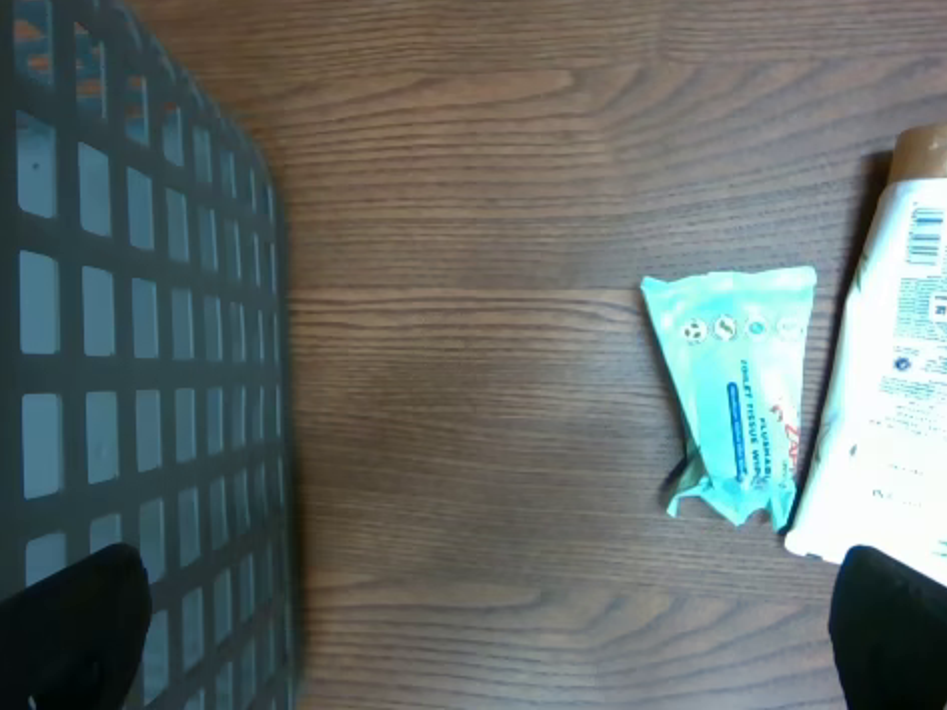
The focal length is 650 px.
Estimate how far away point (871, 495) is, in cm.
30.7
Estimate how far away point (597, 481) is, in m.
0.351
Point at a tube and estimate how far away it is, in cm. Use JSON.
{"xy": [883, 501], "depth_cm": 30.6}
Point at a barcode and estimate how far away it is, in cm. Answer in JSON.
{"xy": [927, 217], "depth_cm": 29.3}
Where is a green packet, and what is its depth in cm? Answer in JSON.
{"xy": [727, 317], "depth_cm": 31.5}
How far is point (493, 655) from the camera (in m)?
0.357
